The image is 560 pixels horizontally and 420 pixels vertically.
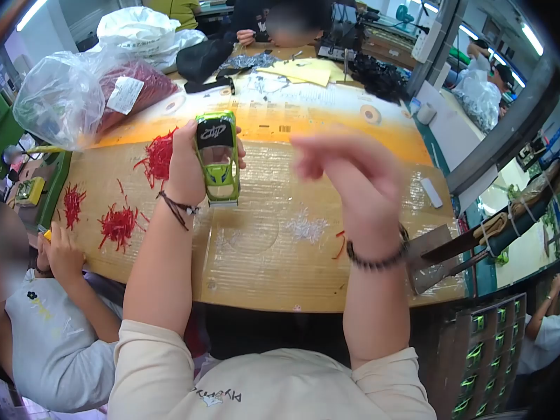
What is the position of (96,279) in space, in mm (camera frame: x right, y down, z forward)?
(-592, 222, 482)

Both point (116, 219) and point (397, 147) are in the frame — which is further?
point (397, 147)

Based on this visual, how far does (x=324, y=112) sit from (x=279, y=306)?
433 mm

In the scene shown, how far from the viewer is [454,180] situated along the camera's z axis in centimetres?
39.3

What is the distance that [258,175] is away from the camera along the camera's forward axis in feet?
1.29

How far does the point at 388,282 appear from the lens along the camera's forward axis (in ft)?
0.67

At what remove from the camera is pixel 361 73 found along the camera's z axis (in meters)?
0.56

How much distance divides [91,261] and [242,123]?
445 mm

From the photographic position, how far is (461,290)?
31.4 cm

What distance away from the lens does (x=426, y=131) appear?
50.7 centimetres

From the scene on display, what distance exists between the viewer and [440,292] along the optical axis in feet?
1.01

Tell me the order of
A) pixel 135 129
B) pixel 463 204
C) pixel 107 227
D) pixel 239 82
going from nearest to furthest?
1. pixel 107 227
2. pixel 463 204
3. pixel 135 129
4. pixel 239 82

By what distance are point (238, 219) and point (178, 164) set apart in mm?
153

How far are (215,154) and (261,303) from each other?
0.757 feet

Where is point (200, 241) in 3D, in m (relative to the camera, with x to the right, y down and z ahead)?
(-0.130, 0.051, 0.336)

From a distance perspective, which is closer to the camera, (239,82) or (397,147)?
(397,147)

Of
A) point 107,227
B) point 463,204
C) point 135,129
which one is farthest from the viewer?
point 135,129

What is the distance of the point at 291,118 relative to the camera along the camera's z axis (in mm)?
461

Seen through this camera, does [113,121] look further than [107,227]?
Yes

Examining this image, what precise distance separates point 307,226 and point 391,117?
1.381 feet

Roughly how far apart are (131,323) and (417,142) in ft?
2.38

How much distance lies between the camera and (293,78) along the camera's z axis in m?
0.53

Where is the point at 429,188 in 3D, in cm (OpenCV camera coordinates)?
(34.2, -5.3, 40.3)
